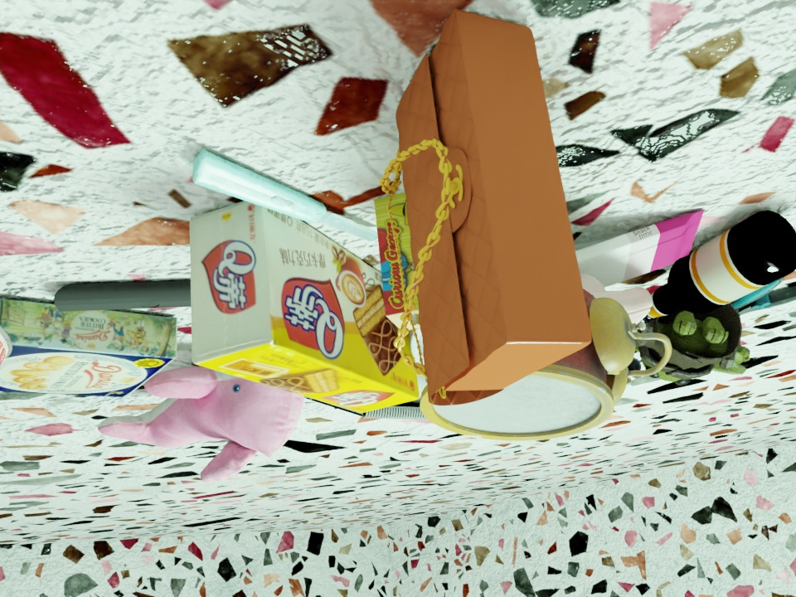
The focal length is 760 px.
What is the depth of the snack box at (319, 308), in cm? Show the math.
Edges: (191, 308), (416, 374)
Actual size: about 18.5 cm
Apparent size = sqrt((416 - 191)^2 + (374 - 308)^2) = 234 px
Distance = focal length * actual size / apparent size = 760 * 18.5 / 234 = 60.1 cm
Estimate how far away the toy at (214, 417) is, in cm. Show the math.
Edges: (99, 430), (303, 402)
Actual size: about 22.2 cm
Apparent size = sqrt((303 - 99)^2 + (430 - 402)^2) = 206 px
Distance = focal length * actual size / apparent size = 760 * 22.2 / 206 = 81.9 cm
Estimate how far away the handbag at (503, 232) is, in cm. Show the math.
Edges: (461, 9), (506, 387)
Actual size: about 19.6 cm
Apparent size = sqrt((506 - 461)^2 + (387 - 9)^2) = 381 px
Distance = focal length * actual size / apparent size = 760 * 19.6 / 381 = 39.1 cm
